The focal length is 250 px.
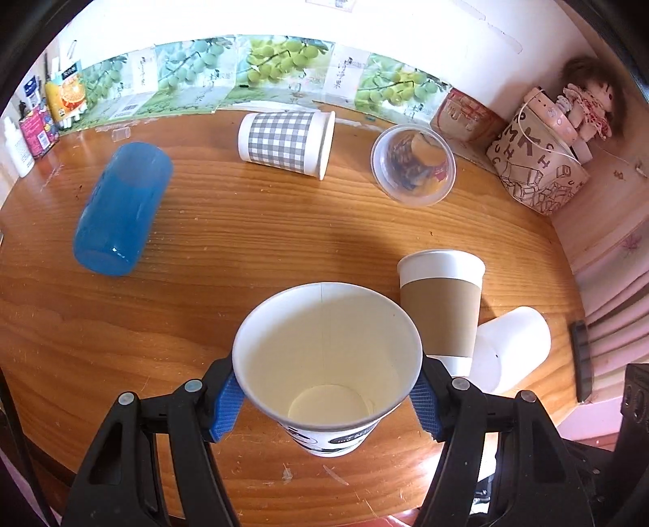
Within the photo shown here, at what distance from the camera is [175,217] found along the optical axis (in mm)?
189

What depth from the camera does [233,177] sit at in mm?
223

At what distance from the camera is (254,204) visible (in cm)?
21.3

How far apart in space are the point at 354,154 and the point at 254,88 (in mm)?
228

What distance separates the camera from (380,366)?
11.0cm

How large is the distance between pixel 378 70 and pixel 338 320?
0.406 metres

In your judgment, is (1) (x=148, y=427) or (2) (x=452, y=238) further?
(2) (x=452, y=238)

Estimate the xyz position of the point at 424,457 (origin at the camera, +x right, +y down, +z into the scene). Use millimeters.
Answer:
(79, 149, 146)

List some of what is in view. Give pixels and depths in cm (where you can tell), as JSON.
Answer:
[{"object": "grey-checked paper cup", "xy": [286, 140], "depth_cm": 19.3}, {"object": "round wooden table", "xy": [243, 226], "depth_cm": 20.1}, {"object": "blue plastic tumbler", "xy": [121, 206], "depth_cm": 13.0}, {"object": "clear plastic tub", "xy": [413, 168]}, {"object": "brown sleeve", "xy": [441, 307], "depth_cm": 14.6}]

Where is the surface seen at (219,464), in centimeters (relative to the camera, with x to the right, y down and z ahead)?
(-7.0, 12.8, 11.7)

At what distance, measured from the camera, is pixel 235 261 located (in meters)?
0.186

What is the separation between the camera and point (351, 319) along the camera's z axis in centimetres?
11.4

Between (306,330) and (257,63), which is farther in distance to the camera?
(257,63)

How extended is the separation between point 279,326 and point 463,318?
0.116 metres

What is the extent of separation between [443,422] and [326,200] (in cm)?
21.1

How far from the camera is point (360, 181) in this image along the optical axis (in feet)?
0.856

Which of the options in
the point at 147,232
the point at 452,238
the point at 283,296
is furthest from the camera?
the point at 452,238

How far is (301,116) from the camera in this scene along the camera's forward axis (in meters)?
0.191
